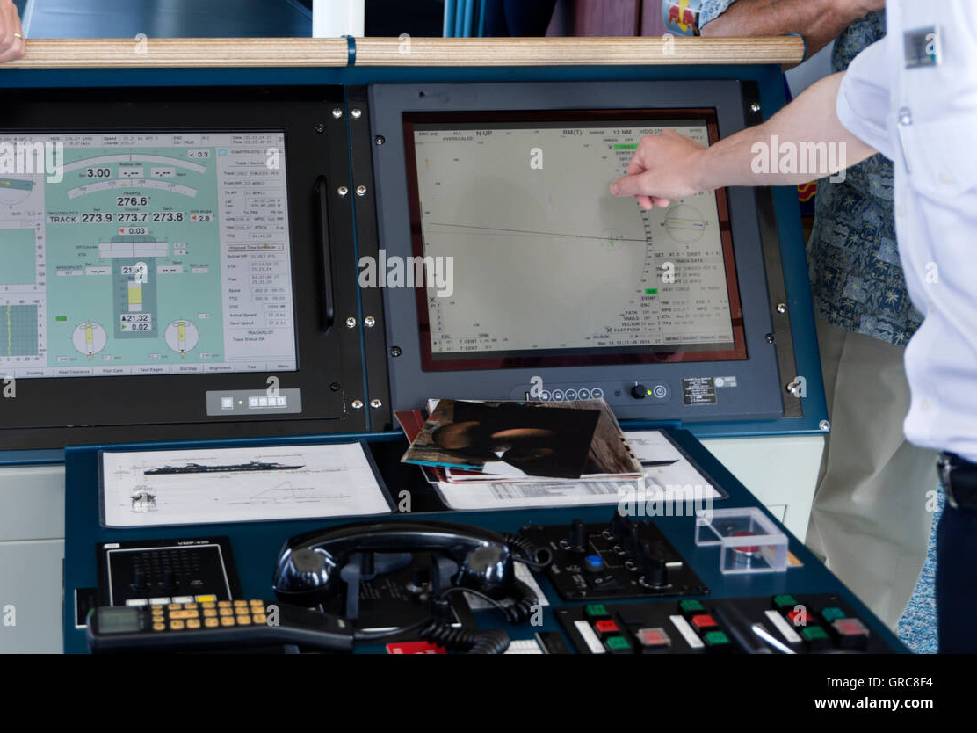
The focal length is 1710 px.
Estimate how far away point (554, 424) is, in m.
1.94
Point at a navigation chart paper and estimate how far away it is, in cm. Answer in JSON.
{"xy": [593, 492], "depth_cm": 184.2}
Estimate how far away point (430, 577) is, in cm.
164.4
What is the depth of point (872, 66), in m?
1.69
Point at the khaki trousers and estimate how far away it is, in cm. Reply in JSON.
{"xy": [871, 475], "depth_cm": 234.6}
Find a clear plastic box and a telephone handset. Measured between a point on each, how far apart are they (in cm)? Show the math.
Clear plastic box: at (741, 540), depth ≈ 170.2 cm
Telephone handset: at (395, 550), depth ≈ 164.4 cm
Difference across the image ≈ 34.5 cm
Depth difference = 170.2 - 164.4 = 5.8 cm
Total distance = sqrt(difference across the image^2 + depth difference^2) = sqrt(34.5^2 + 5.8^2) = 35.0 cm
